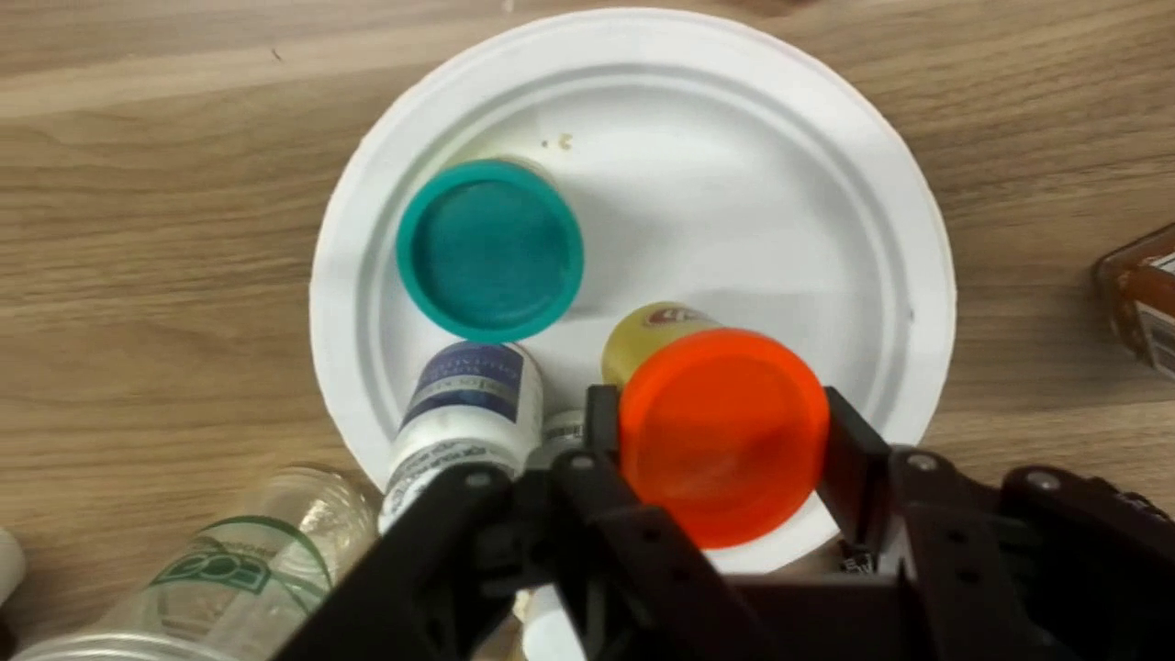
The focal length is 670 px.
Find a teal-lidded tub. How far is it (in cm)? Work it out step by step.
Position in the image: (491, 250)
Opposite edges: (435, 177), (545, 329)
Size in pixels = sqrt((545 - 435)**2 + (329 - 177)**2) = 188 px
Actual size ~ 5.0 cm
Distance from the camera = focal length * actual size / size in pixels = 670 * 5.0 / 188 = 17.8 cm
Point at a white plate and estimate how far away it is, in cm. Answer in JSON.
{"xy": [725, 211], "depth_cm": 23.1}
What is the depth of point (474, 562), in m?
0.104
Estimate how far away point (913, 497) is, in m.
0.113
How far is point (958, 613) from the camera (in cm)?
8.0
